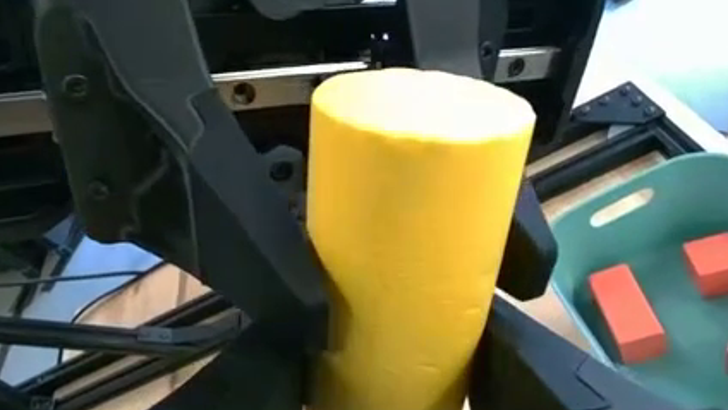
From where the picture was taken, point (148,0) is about 105 mm away.
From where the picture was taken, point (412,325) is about 83 mm away.
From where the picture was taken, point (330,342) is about 88 mm away.
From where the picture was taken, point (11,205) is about 134 mm away.
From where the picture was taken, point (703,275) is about 392 mm away.
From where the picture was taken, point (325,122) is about 77 mm away.
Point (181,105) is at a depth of 98 mm.
